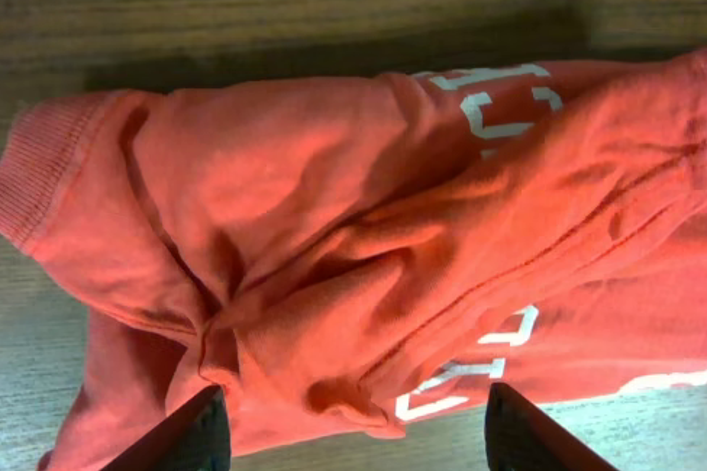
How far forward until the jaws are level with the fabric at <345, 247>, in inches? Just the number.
2.8
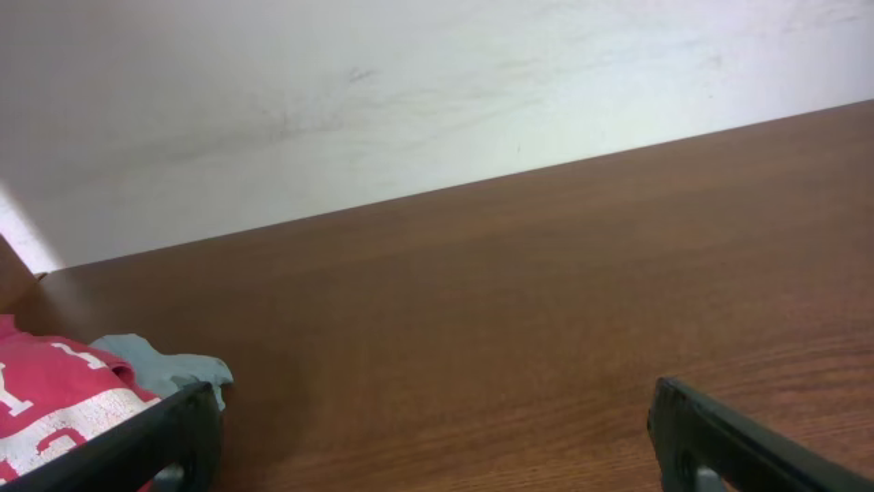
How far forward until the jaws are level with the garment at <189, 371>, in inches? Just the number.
7.2
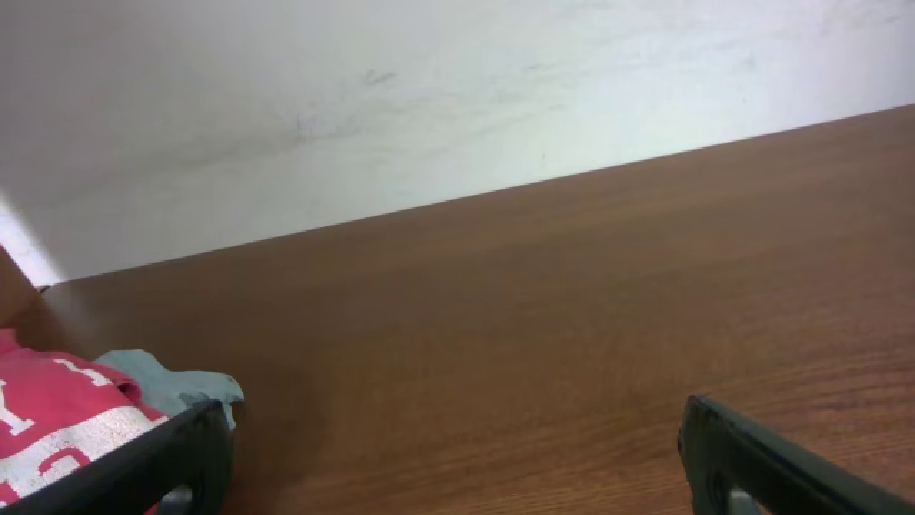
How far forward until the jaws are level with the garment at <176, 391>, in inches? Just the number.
6.6
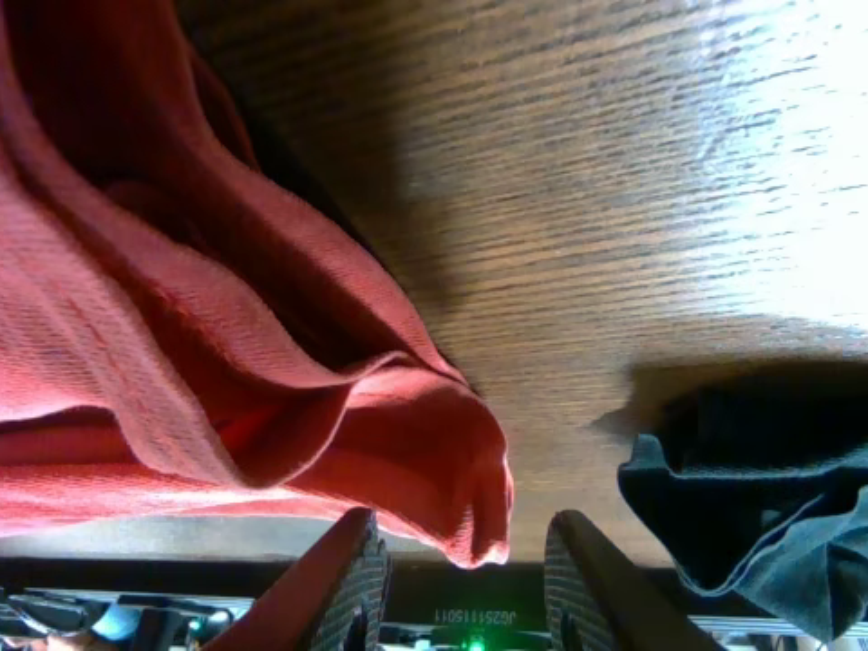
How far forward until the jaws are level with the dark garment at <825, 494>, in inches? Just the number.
1.5
